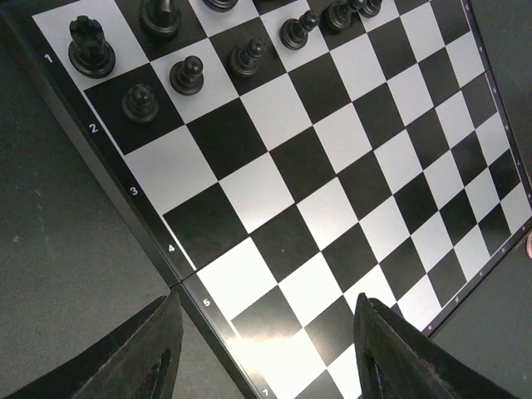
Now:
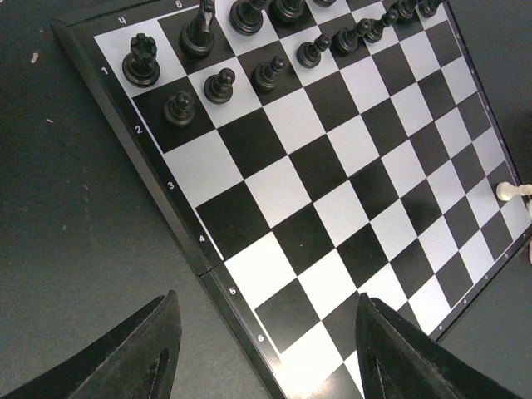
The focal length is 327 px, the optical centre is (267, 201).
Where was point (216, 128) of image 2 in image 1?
[185, 123]
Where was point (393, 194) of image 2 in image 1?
[386, 190]
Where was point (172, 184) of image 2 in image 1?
[135, 190]
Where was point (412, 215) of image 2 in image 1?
[405, 212]
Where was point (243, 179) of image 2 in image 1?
[218, 181]
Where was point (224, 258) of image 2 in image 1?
[196, 268]
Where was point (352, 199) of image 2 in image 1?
[340, 197]
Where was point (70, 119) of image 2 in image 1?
[14, 115]
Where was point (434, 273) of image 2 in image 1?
[426, 273]
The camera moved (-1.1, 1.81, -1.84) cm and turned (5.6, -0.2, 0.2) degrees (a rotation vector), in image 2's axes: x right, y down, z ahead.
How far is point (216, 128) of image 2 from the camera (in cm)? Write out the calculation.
In image 1: (185, 123)
Lens distortion: small
Corrected for the turn = (185, 123) rotated by (-5.6, 0.2, -0.2) degrees = (187, 156)
Disparity in x = 187 - 216 = -29 px
Pixels from centre = 187 - 267 = -80 px
Depth = (focal length · move right - pixels from centre · move ahead) / disparity = (327 · (-1.1) - (-80) · (-1.84)) / (-29) = (-359.7 - 147.2) / (-29) = -506.9 / (-29) = 17.5 cm
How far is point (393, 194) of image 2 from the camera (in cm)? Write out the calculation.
In image 1: (386, 190)
Lens distortion: small
Corrected for the turn = (386, 190) rotated by (-5.6, 0.2, -0.2) degrees = (387, 222)
Disparity in y = 222 - 194 = 28 px
Pixels from centre = 222 - 201 = 21 px
Depth = (focal length · move down - pixels from centre · move ahead) / disparity = (327 · 1.81 - 21 · (-1.84)) / 28 = (591.87 - (-38.64)) / 28 = 630.51 / 28 = 22.5 cm
